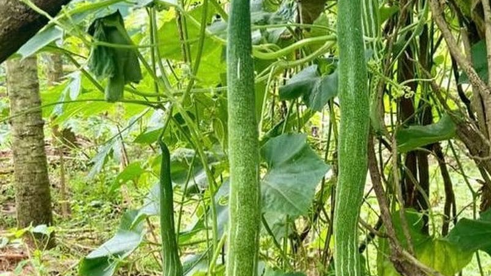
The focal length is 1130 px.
1. Given the long green gourd at (353, 139) and the tree trunk at (28, 144), return the one farther from the camera.
The more distant is the tree trunk.
